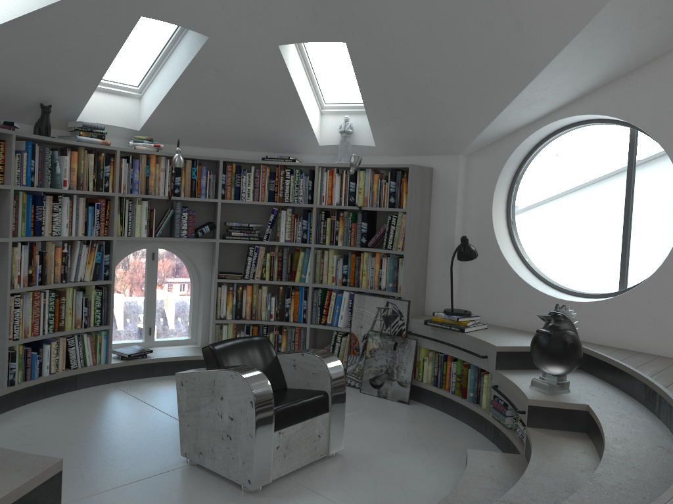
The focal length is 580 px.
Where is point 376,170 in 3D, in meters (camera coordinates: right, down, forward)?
(0.38, -0.61, 5.50)

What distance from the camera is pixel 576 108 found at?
15.1ft

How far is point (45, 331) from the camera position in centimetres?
459

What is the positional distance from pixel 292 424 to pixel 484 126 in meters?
2.76

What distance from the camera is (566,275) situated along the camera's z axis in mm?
23690

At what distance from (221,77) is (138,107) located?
0.91 meters

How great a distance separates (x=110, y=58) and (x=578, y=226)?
881 inches

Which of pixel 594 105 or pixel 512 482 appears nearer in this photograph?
pixel 512 482

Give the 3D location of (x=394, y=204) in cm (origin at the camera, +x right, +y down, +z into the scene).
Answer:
(53, -27, 526)

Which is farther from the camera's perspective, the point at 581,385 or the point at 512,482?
the point at 581,385

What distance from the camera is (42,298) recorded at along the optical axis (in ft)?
14.9

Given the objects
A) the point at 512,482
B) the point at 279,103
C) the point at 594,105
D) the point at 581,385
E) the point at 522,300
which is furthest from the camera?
the point at 279,103

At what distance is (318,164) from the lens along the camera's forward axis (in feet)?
18.1

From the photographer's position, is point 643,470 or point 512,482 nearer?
point 643,470

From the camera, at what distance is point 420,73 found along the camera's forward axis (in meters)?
4.47

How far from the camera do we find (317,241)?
5.60 m

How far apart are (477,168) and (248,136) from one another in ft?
7.24

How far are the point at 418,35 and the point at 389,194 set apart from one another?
157cm

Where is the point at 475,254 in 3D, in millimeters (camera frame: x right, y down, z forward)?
(1161, 171, 4865)

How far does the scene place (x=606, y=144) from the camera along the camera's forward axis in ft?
111

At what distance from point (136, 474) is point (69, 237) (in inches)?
83.9

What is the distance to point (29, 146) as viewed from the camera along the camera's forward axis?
437 centimetres

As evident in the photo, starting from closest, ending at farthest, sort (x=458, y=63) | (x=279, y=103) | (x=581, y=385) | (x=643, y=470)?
(x=643, y=470)
(x=581, y=385)
(x=458, y=63)
(x=279, y=103)
